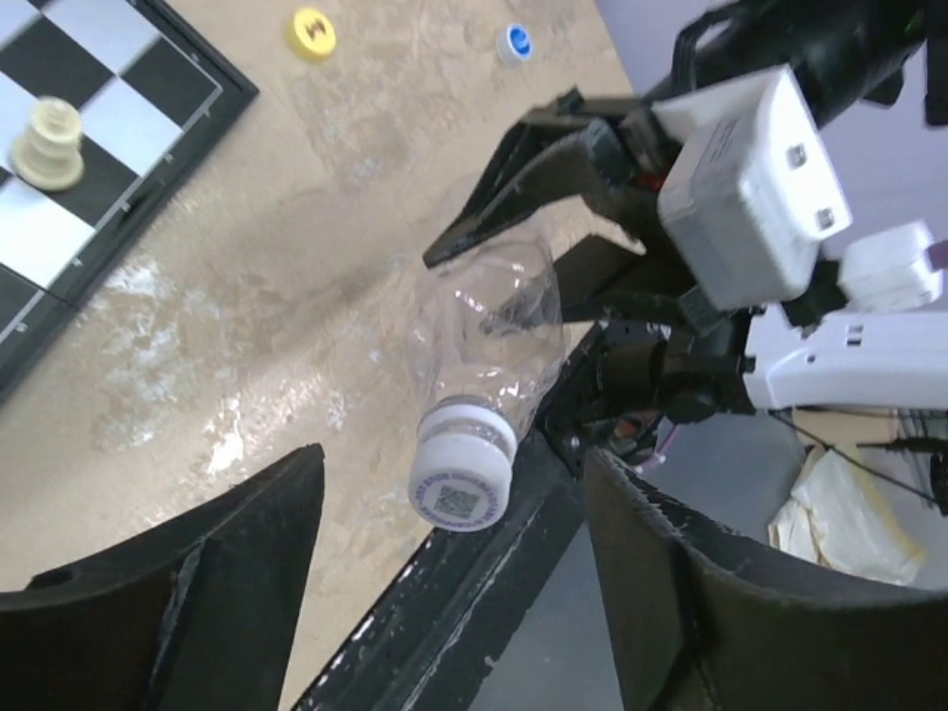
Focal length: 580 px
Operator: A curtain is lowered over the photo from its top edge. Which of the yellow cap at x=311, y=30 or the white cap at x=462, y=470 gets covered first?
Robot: the yellow cap
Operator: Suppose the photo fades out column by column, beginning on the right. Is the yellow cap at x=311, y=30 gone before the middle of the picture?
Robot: no
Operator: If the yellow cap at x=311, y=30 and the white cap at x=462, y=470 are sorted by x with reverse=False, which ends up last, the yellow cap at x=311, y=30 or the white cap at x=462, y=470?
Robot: the white cap
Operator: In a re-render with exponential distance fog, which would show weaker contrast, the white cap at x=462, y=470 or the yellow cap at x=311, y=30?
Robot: the yellow cap
